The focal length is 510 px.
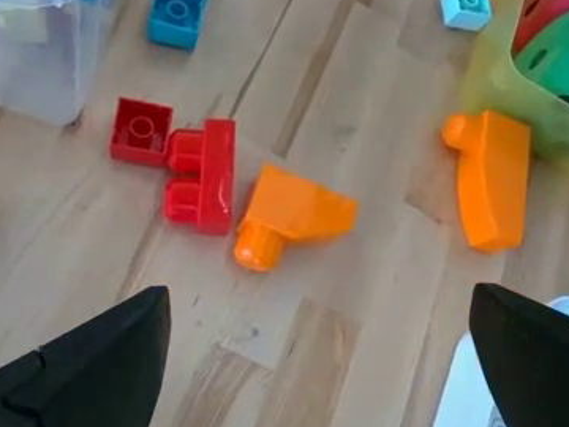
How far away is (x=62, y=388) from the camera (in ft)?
0.21

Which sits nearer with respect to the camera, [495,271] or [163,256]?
[163,256]

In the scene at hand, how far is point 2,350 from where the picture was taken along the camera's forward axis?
0.859ft

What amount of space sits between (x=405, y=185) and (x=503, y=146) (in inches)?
2.94

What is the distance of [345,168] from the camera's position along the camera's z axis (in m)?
0.36

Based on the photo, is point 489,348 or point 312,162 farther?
point 312,162

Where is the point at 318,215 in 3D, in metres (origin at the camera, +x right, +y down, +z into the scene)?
(0.020, 0.001, 0.305)

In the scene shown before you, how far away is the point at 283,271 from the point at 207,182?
0.246ft

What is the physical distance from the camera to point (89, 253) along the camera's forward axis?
289 millimetres

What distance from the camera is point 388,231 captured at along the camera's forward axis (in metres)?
0.35

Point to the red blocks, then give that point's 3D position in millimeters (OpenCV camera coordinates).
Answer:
[182,163], at (-60, -29, 301)

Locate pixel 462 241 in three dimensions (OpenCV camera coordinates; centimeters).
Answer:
(12.7, 2.0, 36.7)

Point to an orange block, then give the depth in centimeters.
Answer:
(290,214), 29.9 centimeters

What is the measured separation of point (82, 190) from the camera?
298mm

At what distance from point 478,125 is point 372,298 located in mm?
148

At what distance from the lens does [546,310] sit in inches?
3.56

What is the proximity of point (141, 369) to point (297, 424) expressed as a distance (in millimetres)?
230

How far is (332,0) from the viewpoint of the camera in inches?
15.64

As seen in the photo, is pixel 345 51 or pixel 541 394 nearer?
pixel 541 394
